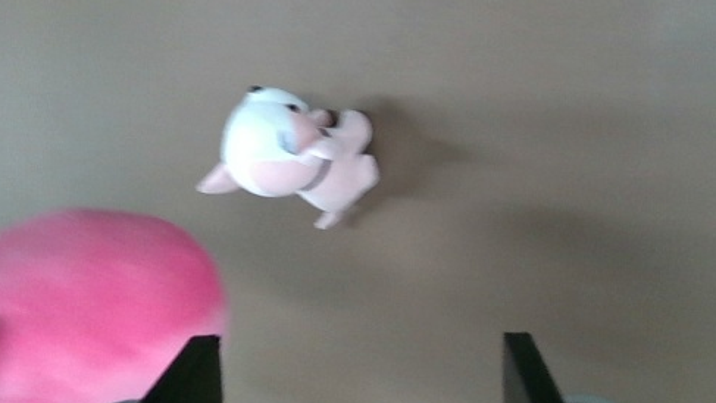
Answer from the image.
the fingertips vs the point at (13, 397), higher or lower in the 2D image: higher
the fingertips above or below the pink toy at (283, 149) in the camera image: below
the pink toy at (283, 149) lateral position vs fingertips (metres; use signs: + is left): 0.10
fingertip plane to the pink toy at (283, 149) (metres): 0.40
